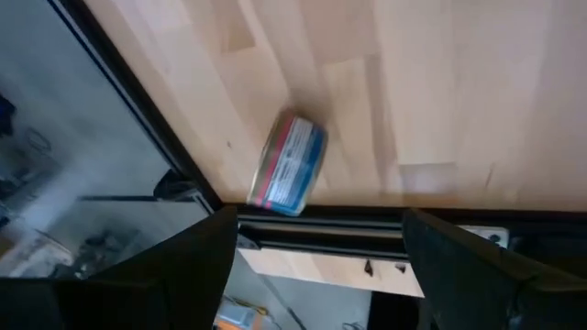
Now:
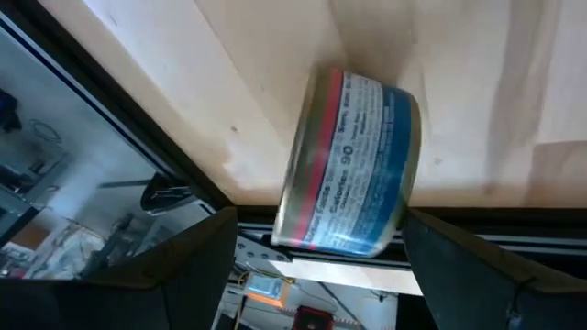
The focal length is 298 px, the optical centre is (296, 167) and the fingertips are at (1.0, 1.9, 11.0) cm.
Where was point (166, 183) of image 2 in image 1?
[175, 178]
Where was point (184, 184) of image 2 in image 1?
[189, 180]
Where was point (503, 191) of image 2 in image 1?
[389, 195]
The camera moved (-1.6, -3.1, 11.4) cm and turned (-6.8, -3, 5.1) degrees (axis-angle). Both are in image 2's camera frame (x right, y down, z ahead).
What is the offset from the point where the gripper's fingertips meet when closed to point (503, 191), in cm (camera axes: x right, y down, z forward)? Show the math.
In image 1: (389, 195)
Lens distortion: small
Without the rotation = (389, 195) rotated by (6.8, 3, -5.1) degrees = (407, 151)
Parallax in x = 407 - 503 = -96 px
Pixels from centre = 407 - 296 = 111 px
Depth = (focal length · move right - pixels from centre · move ahead) / parallax = (298 · (-1.6) - 111 · 11.4) / (-96) = (-476.8 - 1265.4) / (-96) = -1742.2 / (-96) = 18.1 cm
Right of the camera ≈ 12.7 cm
Down from the camera ≈ 1.4 cm
From the fingertips = (right, down, depth) - fingertips = (12.7, 1.4, 18.1) - (1.0, 1.9, 11.0) = (11.7, -0.5, 7.1) cm
Would closing now pinch that exact spot? no
